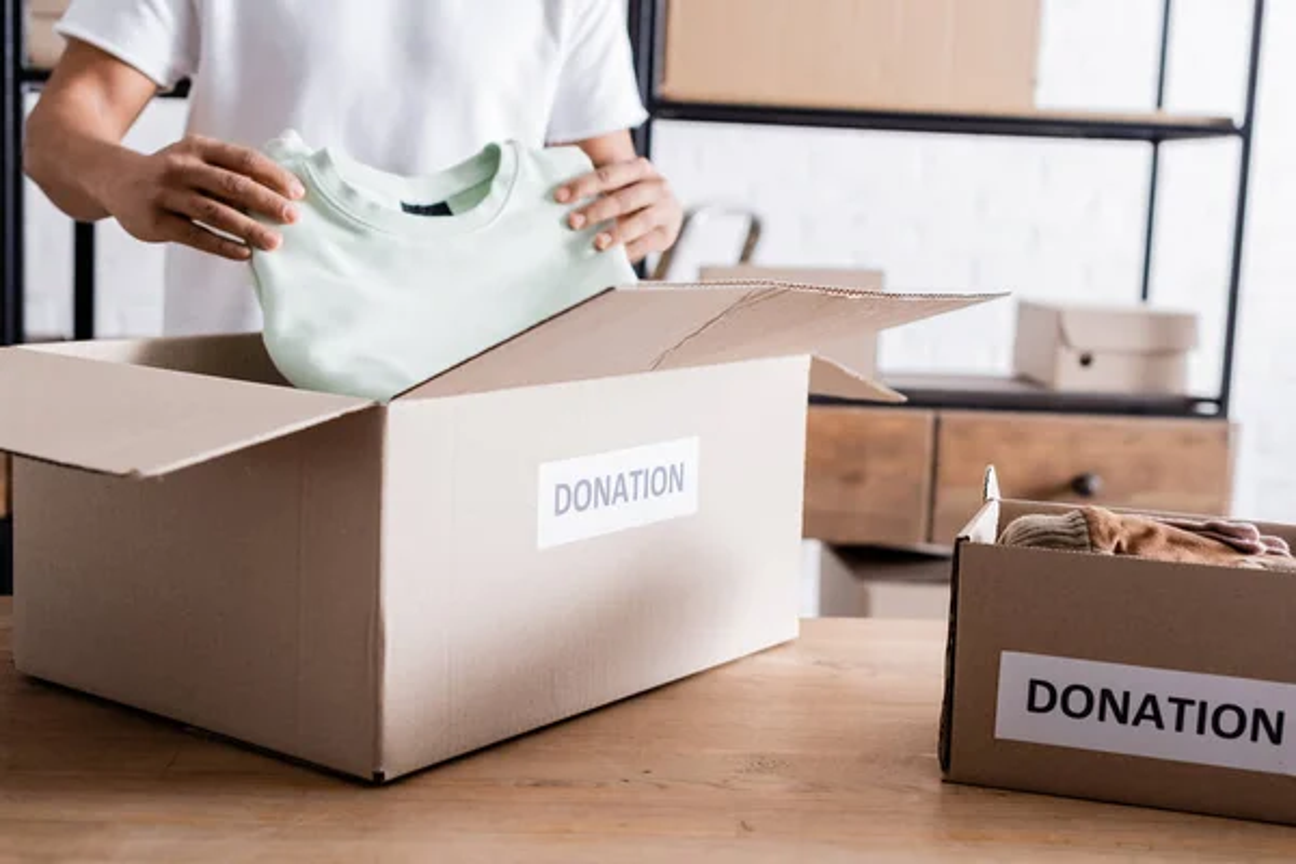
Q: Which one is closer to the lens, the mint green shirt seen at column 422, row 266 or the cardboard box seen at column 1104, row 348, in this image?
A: the mint green shirt
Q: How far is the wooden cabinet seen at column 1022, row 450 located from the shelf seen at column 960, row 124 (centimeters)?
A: I get 53 cm.
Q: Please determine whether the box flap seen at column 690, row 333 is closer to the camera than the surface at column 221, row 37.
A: yes
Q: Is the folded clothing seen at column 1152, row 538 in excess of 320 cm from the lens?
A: no
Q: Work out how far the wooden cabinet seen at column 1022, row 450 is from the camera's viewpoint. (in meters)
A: Looks like 3.70 m.
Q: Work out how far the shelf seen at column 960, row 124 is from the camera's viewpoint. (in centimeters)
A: The camera is 375 cm from the shelf seen at column 960, row 124.
